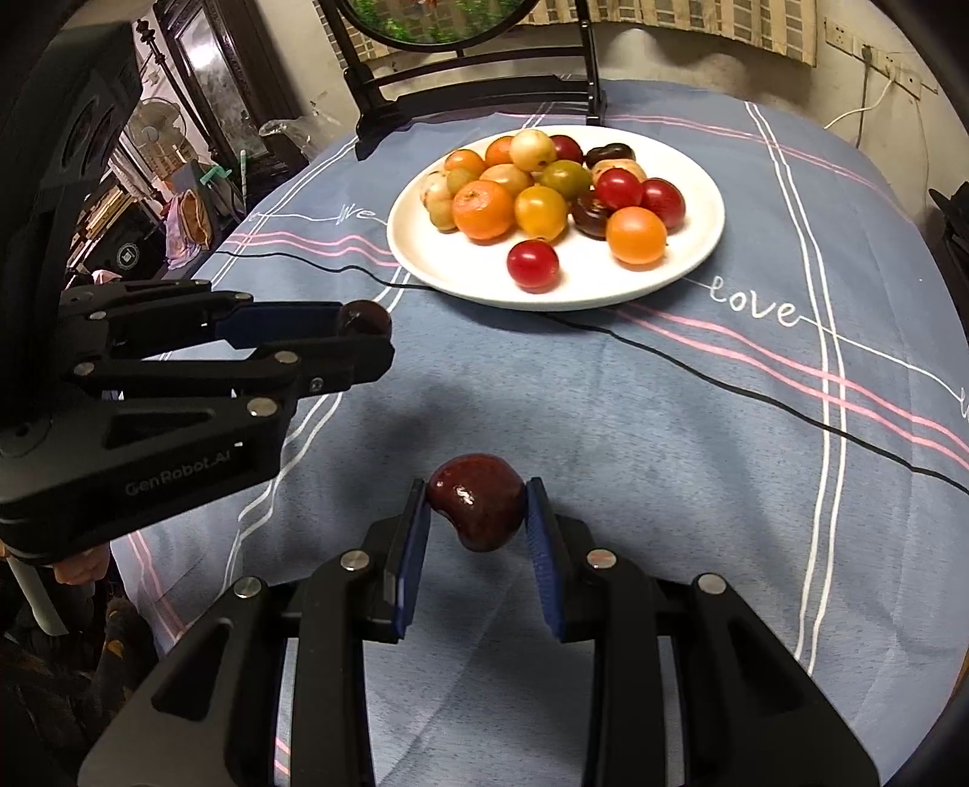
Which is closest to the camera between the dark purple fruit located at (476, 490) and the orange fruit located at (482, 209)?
the dark purple fruit
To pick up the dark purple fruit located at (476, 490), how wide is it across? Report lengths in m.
0.026 meters
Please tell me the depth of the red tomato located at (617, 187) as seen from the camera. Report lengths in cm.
19.9 centimeters
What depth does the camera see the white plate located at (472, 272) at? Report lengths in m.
0.247 meters
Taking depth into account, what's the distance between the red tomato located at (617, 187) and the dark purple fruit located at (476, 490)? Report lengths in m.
0.205 meters
